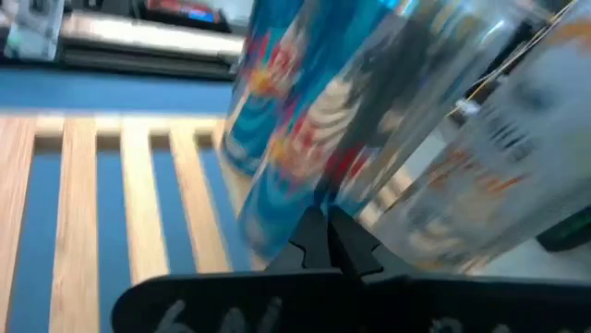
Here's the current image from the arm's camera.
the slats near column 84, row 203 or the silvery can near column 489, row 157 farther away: the slats
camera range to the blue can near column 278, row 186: 12.6cm
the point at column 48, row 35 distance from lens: 41.9cm
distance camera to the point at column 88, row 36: 46.7cm
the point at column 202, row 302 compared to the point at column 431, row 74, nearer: the point at column 202, row 302
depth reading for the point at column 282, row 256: 6.7cm
